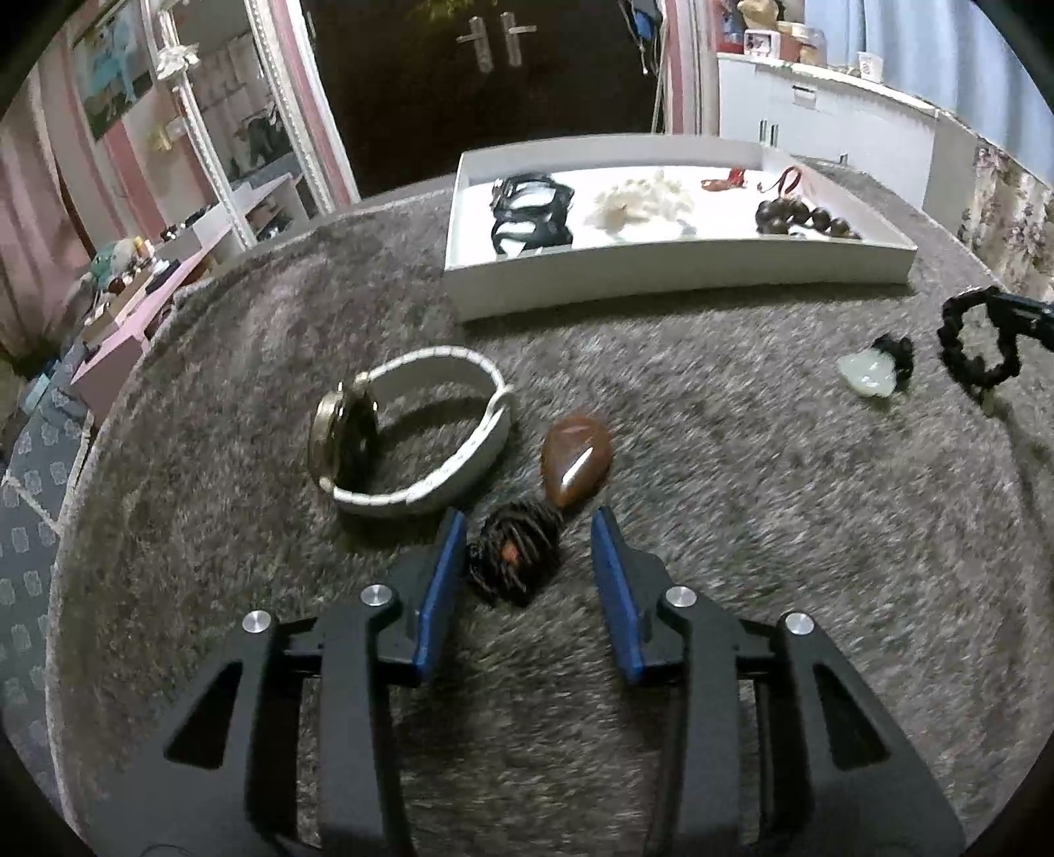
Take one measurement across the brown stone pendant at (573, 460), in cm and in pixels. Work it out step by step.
Actual span ≈ 2.4 cm
Edge pixels: (544, 443), (603, 478)
Span in pixels = √((603 - 544)² + (478 - 443)²) = 69 px
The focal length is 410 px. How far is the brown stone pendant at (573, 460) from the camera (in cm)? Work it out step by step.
Depth = focal length × actual span / span in pixels = 410 × 2.4 / 69 = 14.3 cm
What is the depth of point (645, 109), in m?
1.402
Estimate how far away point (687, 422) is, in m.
0.150
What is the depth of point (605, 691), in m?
0.095
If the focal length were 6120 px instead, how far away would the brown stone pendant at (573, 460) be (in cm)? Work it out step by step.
Depth = focal length × actual span / span in pixels = 6120 × 2.4 / 69 = 212.9 cm
